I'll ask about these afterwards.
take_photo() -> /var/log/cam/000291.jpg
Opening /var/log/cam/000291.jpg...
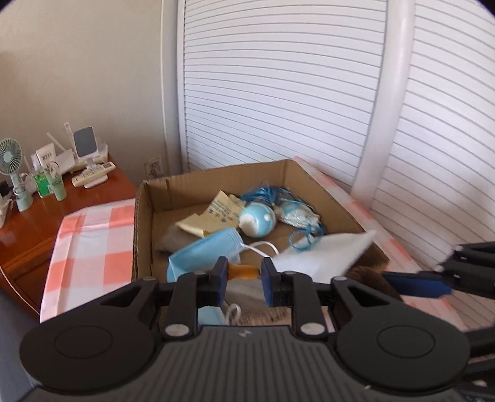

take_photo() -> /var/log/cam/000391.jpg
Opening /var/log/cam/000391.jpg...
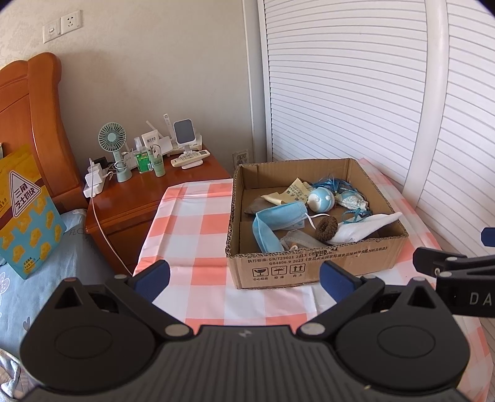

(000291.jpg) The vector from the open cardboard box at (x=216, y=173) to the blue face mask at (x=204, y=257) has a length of 6.2 inches.
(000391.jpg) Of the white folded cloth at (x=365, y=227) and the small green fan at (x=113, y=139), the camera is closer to the white folded cloth.
